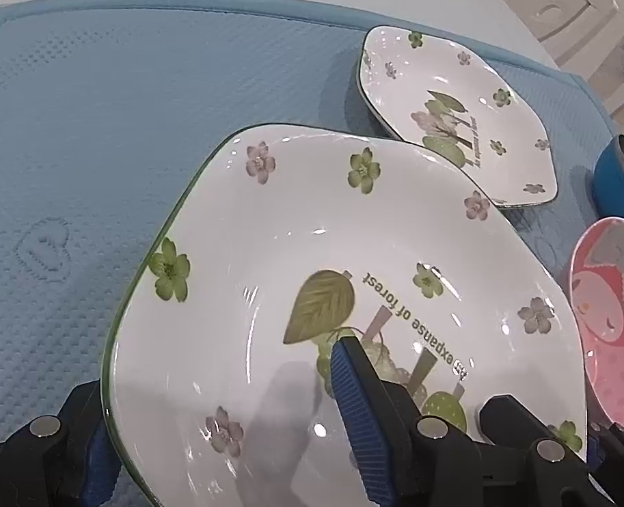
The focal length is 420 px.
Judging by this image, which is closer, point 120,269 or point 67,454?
point 67,454

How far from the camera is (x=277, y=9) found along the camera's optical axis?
0.314m

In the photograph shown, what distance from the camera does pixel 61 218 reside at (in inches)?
7.32

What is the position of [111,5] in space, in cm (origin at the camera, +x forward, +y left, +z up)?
(26.0, 15.0, 19.7)

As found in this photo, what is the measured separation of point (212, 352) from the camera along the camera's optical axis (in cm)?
11.2

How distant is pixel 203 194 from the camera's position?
11.9 centimetres

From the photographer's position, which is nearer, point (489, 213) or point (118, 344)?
point (118, 344)

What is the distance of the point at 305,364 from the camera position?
0.132 m

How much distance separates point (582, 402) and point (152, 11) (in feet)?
1.211

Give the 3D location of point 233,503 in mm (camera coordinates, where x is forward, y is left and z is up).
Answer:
(91, 17, -64)

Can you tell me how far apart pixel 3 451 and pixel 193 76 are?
10.01 inches

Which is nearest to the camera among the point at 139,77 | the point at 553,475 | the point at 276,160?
the point at 553,475

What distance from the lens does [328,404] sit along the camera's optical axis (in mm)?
128

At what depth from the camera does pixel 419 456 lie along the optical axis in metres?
0.078

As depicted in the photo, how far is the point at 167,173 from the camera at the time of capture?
0.218 metres

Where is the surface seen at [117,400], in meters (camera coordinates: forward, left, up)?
(0.079, 0.041, -0.032)

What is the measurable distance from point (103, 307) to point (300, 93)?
0.194 m

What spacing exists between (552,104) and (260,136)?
0.432 meters

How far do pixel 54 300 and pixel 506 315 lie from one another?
21.0cm

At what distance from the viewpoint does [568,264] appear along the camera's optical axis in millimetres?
211

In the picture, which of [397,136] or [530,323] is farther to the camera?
[397,136]

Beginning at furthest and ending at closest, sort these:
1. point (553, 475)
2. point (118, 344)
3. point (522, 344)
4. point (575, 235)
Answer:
point (575, 235) → point (522, 344) → point (118, 344) → point (553, 475)
